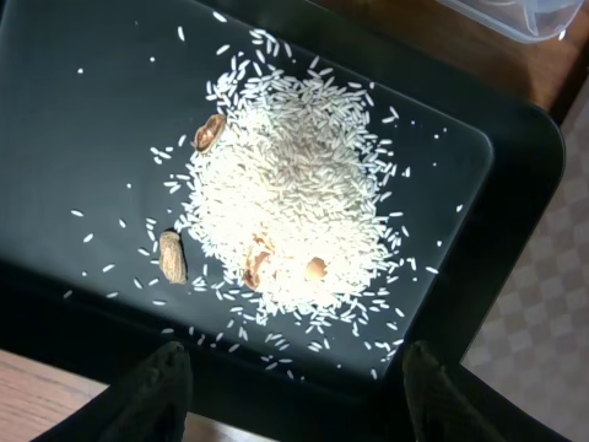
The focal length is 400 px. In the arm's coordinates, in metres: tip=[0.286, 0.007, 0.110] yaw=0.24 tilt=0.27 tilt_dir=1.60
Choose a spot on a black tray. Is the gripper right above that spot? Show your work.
Black tray: at (88, 333)
Where the gripper would land: (280, 246)
Gap right in the image ≈ -0.098 m
Gap up in the image ≈ -0.044 m
Image right, in the arm's axes = (cos(yaw), sin(yaw)) = (cos(0.24), sin(0.24)) = (0.971, 0.238)
Image up, in the arm's axes = (-sin(yaw), cos(yaw)) = (-0.238, 0.971)
Move = gap right × image right + gap up × image up = -0.098 × (0.971, 0.238) + (-0.044) × (-0.238, 0.971) = (-0.085, -0.066) m
Target = tip + move = (0.286, 0.007) + (-0.085, -0.066) = (0.201, -0.059) m
Distance to move = √((-0.085)² + (-0.066)²) = 0.108 m
Lined up (within 0.02 m)? 0.108 ≥ 0.02, so no
